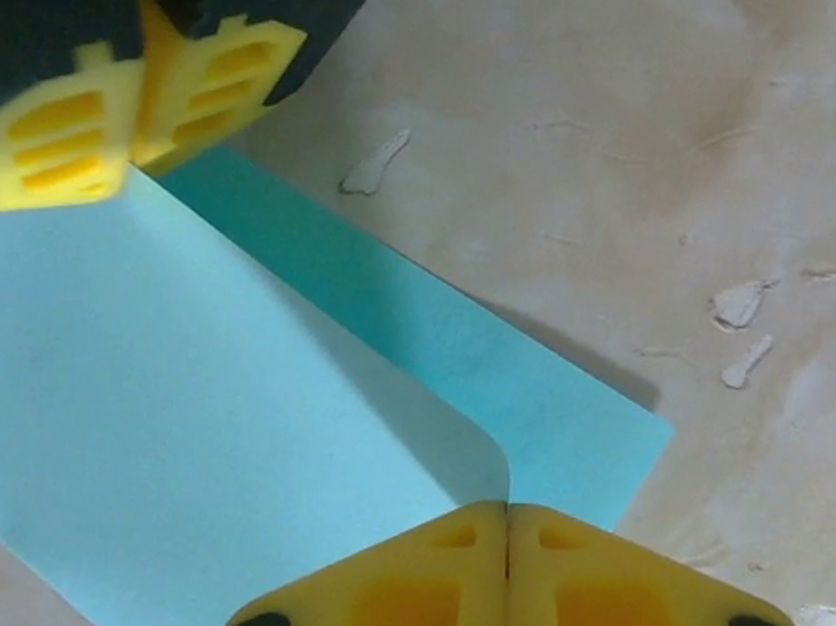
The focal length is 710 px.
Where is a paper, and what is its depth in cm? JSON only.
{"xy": [580, 446], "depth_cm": 12.6}
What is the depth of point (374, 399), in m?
0.13
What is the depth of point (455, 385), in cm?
13.1
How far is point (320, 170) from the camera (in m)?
0.14
